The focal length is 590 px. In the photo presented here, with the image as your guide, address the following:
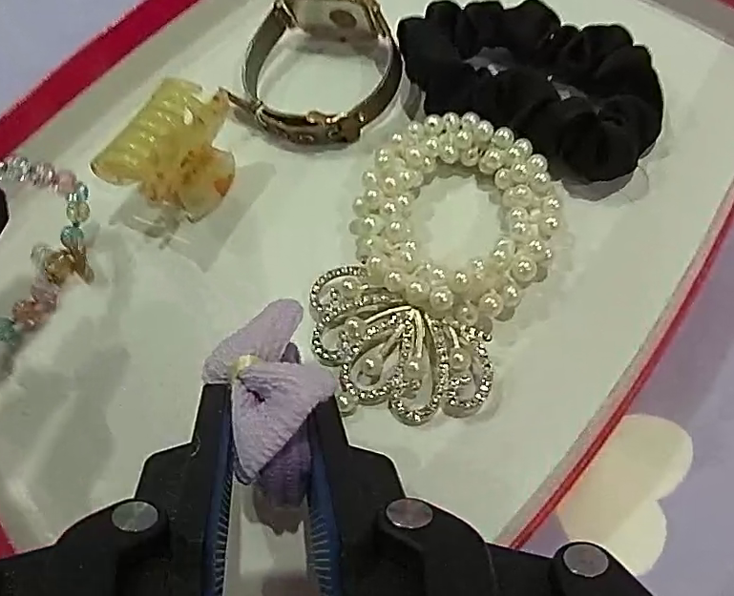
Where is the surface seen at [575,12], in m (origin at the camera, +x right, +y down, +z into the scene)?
(0.083, -0.103, 0.193)

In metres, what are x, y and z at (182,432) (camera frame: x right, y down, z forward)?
(-0.047, 0.036, 0.146)

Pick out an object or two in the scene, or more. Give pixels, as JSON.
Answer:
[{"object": "pastel bead bracelet", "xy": [34, 266]}]

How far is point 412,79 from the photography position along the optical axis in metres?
0.173

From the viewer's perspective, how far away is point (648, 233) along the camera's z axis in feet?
0.495

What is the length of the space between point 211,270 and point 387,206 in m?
0.055

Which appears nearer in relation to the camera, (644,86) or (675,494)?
(675,494)

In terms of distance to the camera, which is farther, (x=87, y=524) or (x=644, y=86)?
(x=644, y=86)

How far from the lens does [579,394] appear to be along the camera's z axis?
135mm

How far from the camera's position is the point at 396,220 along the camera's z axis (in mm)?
153

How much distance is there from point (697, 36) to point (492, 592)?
203 mm

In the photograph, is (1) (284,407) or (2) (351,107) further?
(2) (351,107)

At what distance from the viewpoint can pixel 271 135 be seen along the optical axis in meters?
0.188

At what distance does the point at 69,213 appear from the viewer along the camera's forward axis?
176mm

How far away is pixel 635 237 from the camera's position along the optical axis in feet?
0.495

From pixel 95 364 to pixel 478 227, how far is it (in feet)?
0.380

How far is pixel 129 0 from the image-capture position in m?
0.231

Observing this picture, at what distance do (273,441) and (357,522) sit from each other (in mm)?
29
